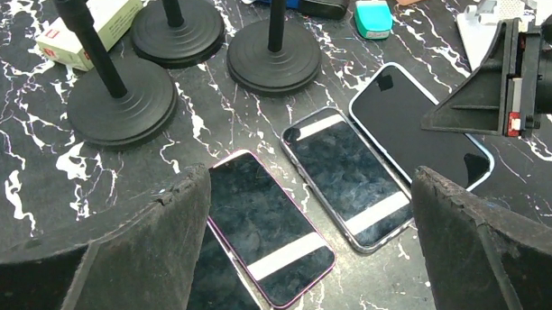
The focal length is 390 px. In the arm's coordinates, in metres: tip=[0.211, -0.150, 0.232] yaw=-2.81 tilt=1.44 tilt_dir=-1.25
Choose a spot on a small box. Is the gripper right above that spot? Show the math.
Small box: at (114, 4)
Going straight down, the gripper lands at: (290, 281)
Error right in the image ≈ -0.216 m
Error up in the image ≈ 0.297 m
Image right, in the arm's axes = (cos(yaw), sin(yaw)) = (cos(-2.81), sin(-2.81)) = (-0.946, -0.326)
Image up, in the arm's axes = (-sin(yaw), cos(yaw)) = (0.326, -0.946)
Move = error right * image right + error up * image up = -0.216 * (-0.946, -0.326) + 0.297 * (0.326, -0.946) = (0.301, -0.211) m
Target = tip + move = (0.211, -0.150) + (0.301, -0.211) = (0.512, -0.361) m
Length of the move = sqrt(0.301^2 + (-0.211)^2) = 0.368 m
Lined up (within 0.02 m)? 0.368 >= 0.02, so no
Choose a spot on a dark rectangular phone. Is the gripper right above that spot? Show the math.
Dark rectangular phone: at (391, 105)
Going straight down, the gripper lands at: (290, 281)
Error right in the image ≈ 0.106 m
Error up in the image ≈ 0.188 m
Image right, in the arm's axes = (cos(yaw), sin(yaw)) = (cos(-2.81), sin(-2.81)) = (-0.946, -0.326)
Image up, in the arm's axes = (-sin(yaw), cos(yaw)) = (0.326, -0.946)
Move = error right * image right + error up * image up = 0.106 * (-0.946, -0.326) + 0.188 * (0.326, -0.946) = (-0.039, -0.212) m
Target = tip + move = (0.211, -0.150) + (-0.039, -0.212) = (0.172, -0.362) m
Length of the move = sqrt((-0.039)^2 + (-0.212)^2) = 0.216 m
Lined up (within 0.02 m)? 0.216 >= 0.02, so no
